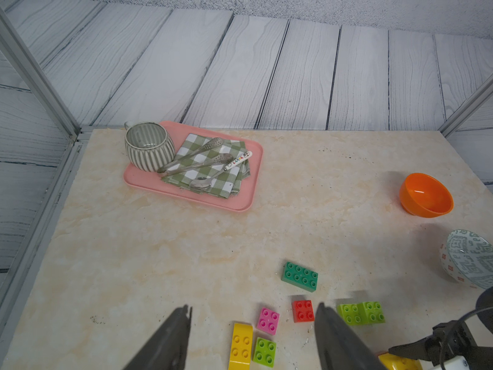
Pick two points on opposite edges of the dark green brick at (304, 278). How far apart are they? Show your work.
Physical size: about 6.4 cm
Edges: (284, 270), (317, 283)
Size in pixels = sqrt((317 - 284)^2 + (283 - 270)^2) = 35 px
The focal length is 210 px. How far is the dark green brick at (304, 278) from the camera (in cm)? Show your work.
Distance from the camera = focal length * physical size / size in pixels = 210 * 6.4 / 35 = 38.4 cm
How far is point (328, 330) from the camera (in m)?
0.077
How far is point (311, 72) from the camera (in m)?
0.513
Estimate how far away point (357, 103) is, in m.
0.596
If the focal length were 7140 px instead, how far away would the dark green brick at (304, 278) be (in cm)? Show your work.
Distance from the camera = focal length * physical size / size in pixels = 7140 * 6.4 / 35 = 1305.6 cm
